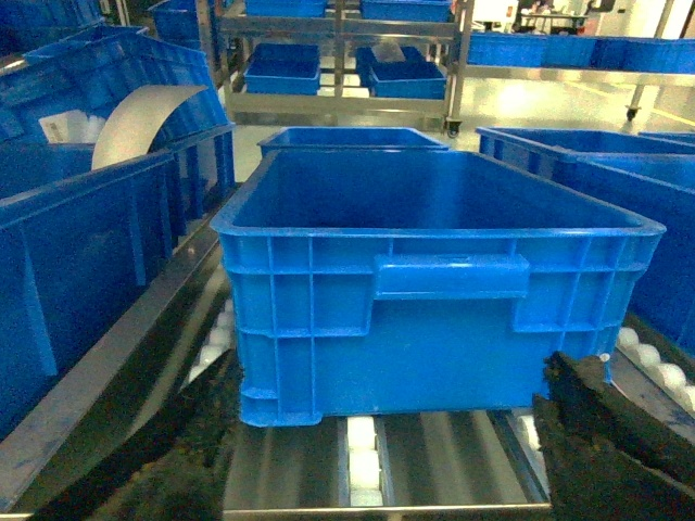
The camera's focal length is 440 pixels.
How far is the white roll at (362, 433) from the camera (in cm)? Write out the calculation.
Real size ~ 2.2 cm
Endpoints: (348, 433), (375, 433)
Apparent size = 375 - 348 = 27 px
Depth = focal length * real size / apparent size = 440 * 2.2 / 27 = 35.9 cm
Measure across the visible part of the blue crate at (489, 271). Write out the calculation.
Real size ~ 29.7 cm
Endpoints: (233, 292), (649, 258)
Apparent size = sqrt((649 - 233)**2 + (292 - 258)**2) = 417 px
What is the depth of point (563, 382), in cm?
9.1
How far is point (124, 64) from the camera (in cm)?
64.2
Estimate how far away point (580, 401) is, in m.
0.084
